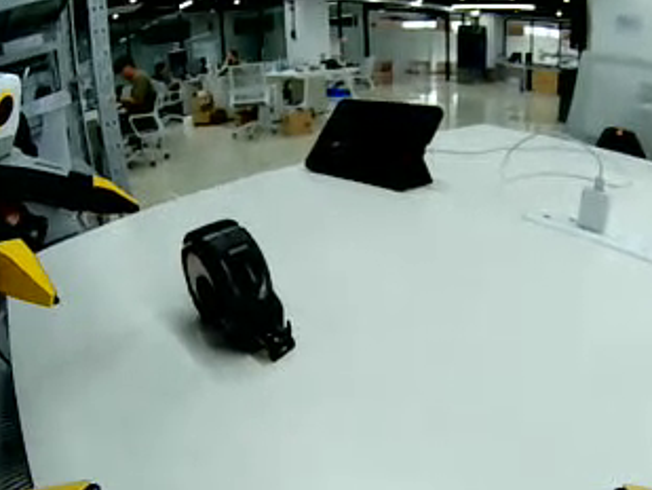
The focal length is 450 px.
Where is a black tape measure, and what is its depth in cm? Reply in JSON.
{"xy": [228, 277], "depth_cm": 30.7}
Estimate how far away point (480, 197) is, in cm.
60.4
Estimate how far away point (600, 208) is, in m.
0.495
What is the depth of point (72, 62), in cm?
119.7
